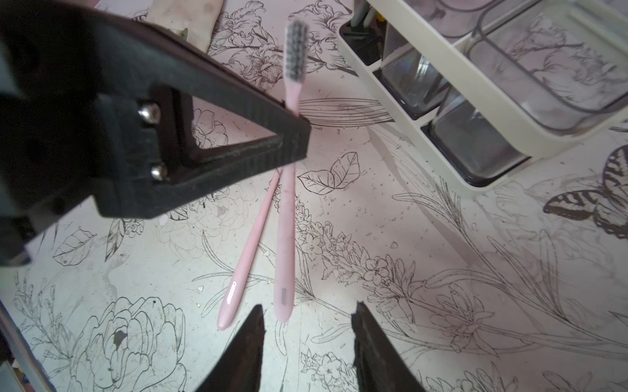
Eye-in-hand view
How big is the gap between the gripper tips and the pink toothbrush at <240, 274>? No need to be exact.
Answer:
around 13 cm
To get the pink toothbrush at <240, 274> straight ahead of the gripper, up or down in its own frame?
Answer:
down
